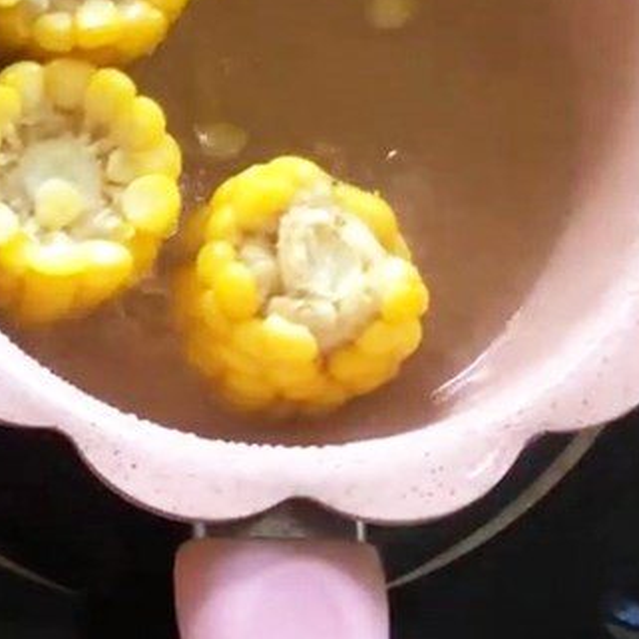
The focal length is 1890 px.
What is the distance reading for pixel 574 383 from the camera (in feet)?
1.41

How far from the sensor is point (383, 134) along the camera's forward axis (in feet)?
1.80

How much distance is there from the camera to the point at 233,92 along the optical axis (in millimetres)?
545

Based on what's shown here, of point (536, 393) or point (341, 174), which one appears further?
point (341, 174)

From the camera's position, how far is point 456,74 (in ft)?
1.81

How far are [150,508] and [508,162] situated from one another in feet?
0.58

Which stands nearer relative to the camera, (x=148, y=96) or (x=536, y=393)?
(x=536, y=393)

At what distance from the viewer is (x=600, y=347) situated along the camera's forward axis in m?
0.43

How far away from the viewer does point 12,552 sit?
0.53 m

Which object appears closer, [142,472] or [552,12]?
[142,472]

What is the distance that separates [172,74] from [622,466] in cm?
17

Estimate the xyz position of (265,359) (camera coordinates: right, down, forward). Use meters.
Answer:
(-0.01, 0.01, 0.48)

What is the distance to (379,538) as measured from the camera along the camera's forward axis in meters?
0.53

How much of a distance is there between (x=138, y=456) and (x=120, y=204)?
0.10 metres

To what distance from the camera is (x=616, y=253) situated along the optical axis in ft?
1.53

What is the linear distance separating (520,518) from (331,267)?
0.33ft

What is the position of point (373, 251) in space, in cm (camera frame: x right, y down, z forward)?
(1, -2, 50)

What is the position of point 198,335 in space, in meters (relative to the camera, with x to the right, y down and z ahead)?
(-0.03, 0.00, 0.49)

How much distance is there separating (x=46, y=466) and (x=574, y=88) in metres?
0.18

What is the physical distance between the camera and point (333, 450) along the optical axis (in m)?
0.43

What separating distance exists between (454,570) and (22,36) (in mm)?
190
